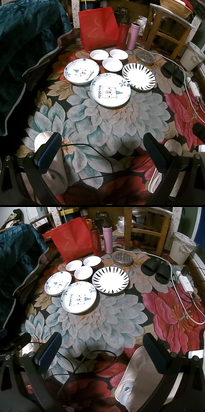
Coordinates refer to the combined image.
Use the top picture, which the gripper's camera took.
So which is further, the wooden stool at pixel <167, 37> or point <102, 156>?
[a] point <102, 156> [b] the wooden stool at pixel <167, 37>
[b] the wooden stool at pixel <167, 37>
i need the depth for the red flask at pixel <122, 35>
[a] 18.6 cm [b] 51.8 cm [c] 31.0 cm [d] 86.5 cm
[b] 51.8 cm
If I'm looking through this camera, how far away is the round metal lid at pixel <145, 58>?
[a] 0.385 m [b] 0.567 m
[b] 0.567 m
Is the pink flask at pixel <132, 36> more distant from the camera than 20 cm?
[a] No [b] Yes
[b] Yes
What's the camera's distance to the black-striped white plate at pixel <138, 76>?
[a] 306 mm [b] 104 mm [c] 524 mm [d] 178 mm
[c] 524 mm
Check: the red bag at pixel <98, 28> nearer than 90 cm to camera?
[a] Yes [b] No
[a] Yes
